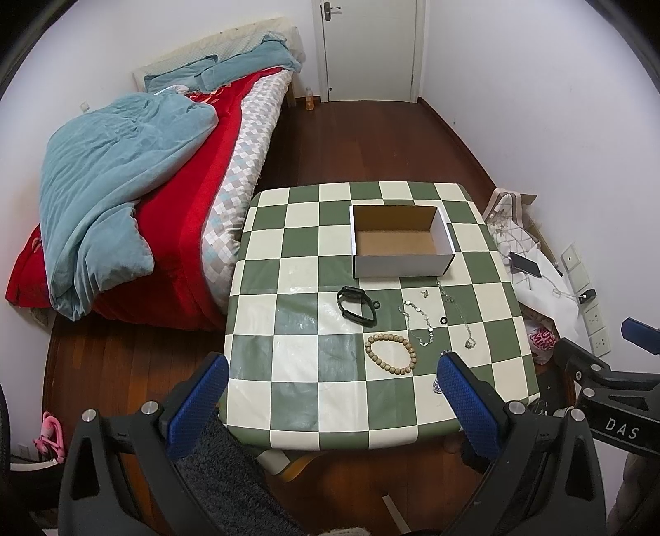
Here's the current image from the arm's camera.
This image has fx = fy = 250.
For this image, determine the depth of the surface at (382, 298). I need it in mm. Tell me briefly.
The surface at (382, 298) is at a depth of 448mm.
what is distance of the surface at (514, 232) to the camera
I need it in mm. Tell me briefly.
From the viewpoint of this photo, the surface at (514, 232) is 836mm away.
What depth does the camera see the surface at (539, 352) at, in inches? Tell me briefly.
The depth of the surface at (539, 352) is 25.8in.
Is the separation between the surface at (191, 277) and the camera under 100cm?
yep
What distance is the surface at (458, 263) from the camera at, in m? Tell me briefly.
Relative to the camera, the surface at (458, 263) sits at a depth of 0.478m.
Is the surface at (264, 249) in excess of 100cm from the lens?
nope
